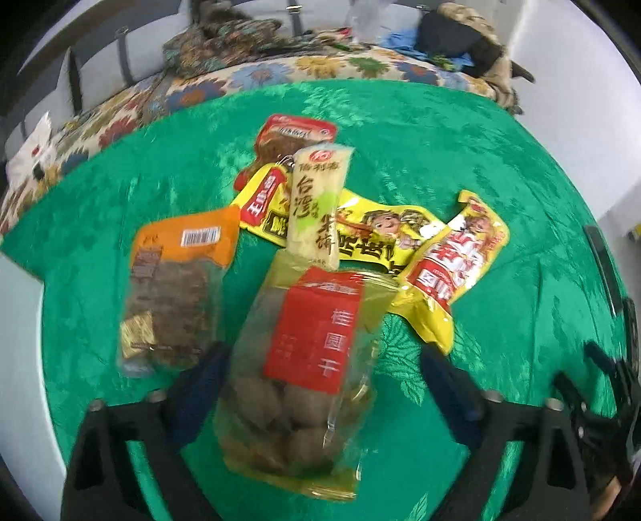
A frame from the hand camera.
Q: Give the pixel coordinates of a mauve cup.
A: I'd need a view that shows the mauve cup, and this one doesn't.
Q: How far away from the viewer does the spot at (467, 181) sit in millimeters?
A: Approximately 224 millimetres.
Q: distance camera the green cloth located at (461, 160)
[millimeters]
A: Approximately 239 millimetres.
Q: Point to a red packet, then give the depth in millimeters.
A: (293, 136), 219 millimetres
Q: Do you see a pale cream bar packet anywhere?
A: Yes.
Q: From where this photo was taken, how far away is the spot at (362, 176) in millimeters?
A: Approximately 211 millimetres.
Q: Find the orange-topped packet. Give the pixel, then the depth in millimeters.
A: (176, 289), 147 millimetres
